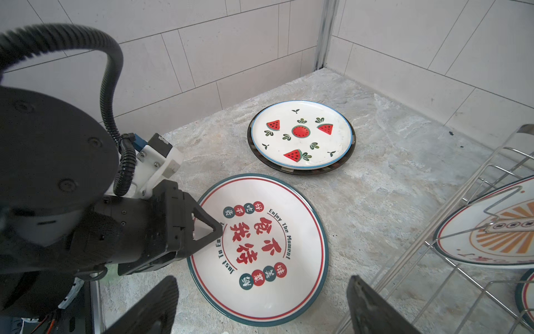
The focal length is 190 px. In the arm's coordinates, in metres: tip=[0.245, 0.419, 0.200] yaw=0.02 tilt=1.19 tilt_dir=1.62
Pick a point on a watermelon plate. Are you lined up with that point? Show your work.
Watermelon plate: at (302, 134)
Where the gripper would land if it went straight down: (263, 326)
Offset right in the image ~ 0.093 m
Offset up in the image ~ 0.309 m
Image right, in the arm's axes = (cos(yaw), sin(yaw)) = (cos(0.02), sin(0.02)) = (1.000, 0.020)
Image up, in the arm's axes = (-sin(yaw), cos(yaw)) = (-0.020, 1.000)
Move = offset right * image right + offset up * image up = 0.093 * (1.000, 0.020) + 0.309 * (-0.020, 1.000) = (0.087, 0.311) m
Target = tip + move = (0.245, 0.419) + (0.087, 0.311) = (0.332, 0.730) m
Length of the move = sqrt(0.087**2 + 0.311**2) = 0.323 m
Lined up (within 0.02 m)? 0.323 >= 0.02, so no
